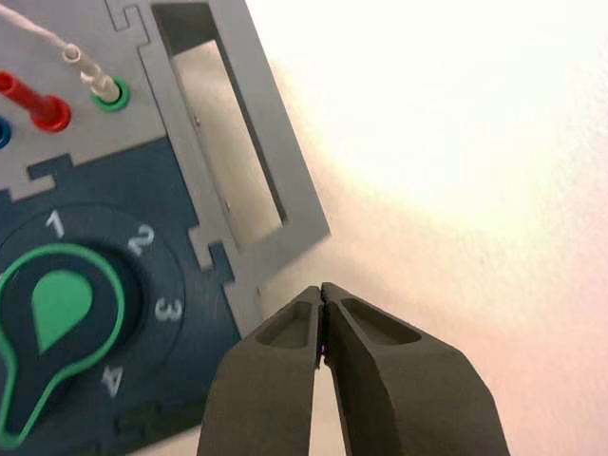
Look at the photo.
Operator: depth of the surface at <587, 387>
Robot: About 26.1 centimeters.
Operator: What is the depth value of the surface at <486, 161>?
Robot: About 26.5 centimeters.
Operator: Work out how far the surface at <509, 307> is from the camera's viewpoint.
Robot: About 26.0 centimeters.
